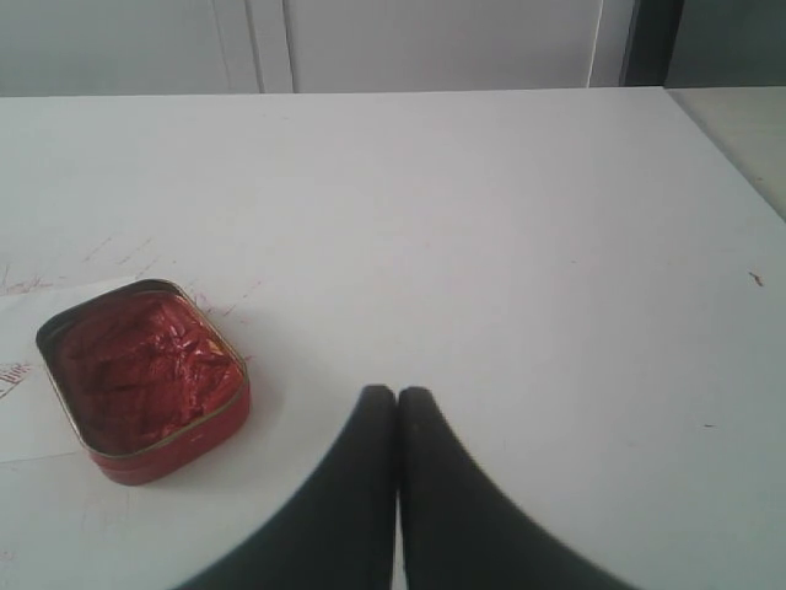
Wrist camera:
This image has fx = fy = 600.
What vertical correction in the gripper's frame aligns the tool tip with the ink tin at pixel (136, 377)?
8.6 cm down
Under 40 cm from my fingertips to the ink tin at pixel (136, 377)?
Yes
